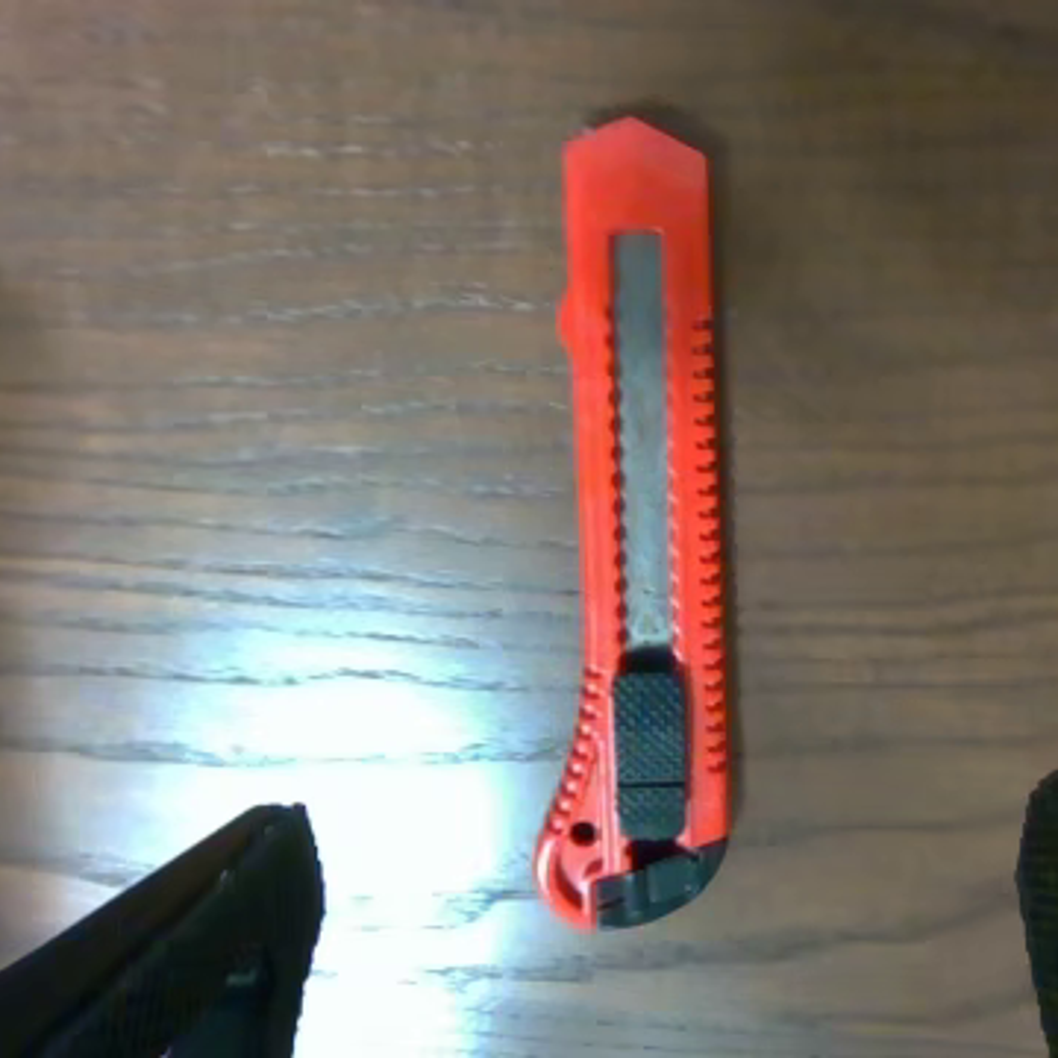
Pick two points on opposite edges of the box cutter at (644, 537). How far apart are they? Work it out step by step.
Real size ≈ 14.7 cm
Endpoints: (628, 923), (661, 133)
Size in pixels = √((661 - 628)² + (923 - 133)²) = 791 px
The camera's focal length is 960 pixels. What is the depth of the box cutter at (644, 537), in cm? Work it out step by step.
Depth = focal length · real size / size in pixels = 960 · 14.7 / 791 = 17.8 cm
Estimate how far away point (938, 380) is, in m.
0.173
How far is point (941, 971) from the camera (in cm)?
19.9
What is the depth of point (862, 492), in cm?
17.8
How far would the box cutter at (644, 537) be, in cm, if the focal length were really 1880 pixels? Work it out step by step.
Depth = focal length · real size / size in pixels = 1880 · 14.7 / 791 = 34.9 cm
